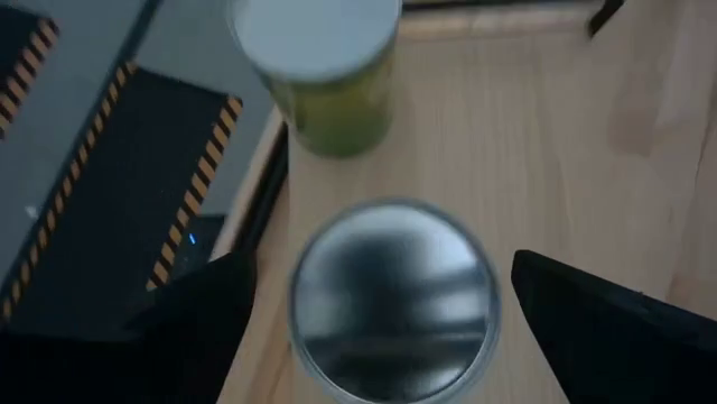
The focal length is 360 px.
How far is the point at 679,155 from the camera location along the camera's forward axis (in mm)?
358

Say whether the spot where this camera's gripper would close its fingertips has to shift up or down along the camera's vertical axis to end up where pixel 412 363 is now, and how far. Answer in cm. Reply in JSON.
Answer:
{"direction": "down", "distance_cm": 2.8}

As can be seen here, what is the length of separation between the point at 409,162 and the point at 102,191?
1421mm

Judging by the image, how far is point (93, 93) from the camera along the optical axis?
53.46 inches

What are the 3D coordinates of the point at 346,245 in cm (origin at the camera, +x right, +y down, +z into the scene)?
(-0.5, 1.3, 11.6)

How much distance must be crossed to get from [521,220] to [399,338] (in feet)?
0.432

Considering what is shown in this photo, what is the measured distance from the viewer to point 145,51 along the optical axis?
1380mm

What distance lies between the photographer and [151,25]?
4.595 feet

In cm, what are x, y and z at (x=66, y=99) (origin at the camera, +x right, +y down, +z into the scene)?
(-111.6, -40.3, 136.1)

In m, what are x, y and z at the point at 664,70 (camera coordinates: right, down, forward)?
(0.318, -0.142, 0.376)

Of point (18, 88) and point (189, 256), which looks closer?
point (189, 256)

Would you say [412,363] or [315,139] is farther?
[315,139]

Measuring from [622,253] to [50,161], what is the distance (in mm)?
1705

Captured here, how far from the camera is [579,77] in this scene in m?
0.223

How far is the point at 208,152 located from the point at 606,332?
1363mm

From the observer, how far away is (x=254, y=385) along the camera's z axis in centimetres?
33.7

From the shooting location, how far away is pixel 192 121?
4.296 feet

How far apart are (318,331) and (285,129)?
29.5 cm

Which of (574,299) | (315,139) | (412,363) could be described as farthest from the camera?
(315,139)

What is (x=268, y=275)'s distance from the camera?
0.354m

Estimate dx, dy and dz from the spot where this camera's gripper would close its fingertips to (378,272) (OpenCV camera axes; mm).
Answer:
(-5, 2, 5)

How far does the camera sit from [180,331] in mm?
67

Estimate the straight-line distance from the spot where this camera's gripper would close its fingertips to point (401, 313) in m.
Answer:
0.014

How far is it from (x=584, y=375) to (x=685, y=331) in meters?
0.025

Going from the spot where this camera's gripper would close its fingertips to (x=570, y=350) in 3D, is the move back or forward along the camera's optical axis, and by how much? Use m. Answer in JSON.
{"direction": "back", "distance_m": 0.026}

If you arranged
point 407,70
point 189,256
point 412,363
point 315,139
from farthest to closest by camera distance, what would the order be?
point 189,256, point 407,70, point 315,139, point 412,363

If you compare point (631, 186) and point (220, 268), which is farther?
point (631, 186)
